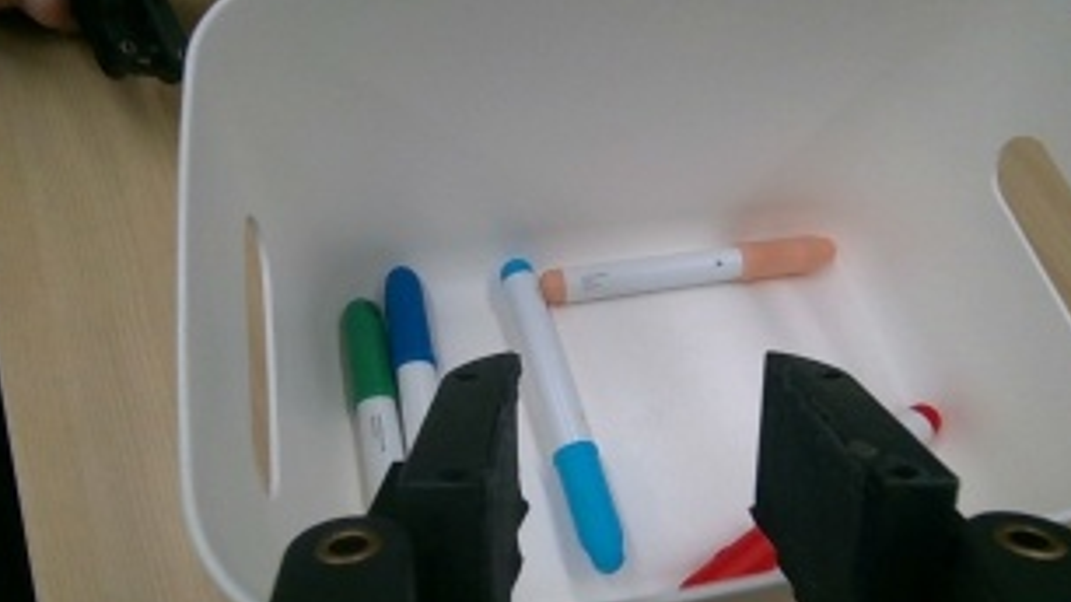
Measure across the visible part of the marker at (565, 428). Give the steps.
True size ~ 13.0 cm
Edge pixels: (511, 264), (613, 570)
Apparent size = sqrt((613 - 511)**2 + (570 - 264)**2) = 323 px
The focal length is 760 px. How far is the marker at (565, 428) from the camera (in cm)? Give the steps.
Depth = focal length * true size / apparent size = 760 * 13.0 / 323 = 30.6 cm
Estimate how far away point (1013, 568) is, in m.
0.065
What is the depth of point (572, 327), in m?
0.324
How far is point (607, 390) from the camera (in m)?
0.312
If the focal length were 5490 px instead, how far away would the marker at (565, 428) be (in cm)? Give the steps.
Depth = focal length * true size / apparent size = 5490 * 13.0 / 323 = 221.0 cm
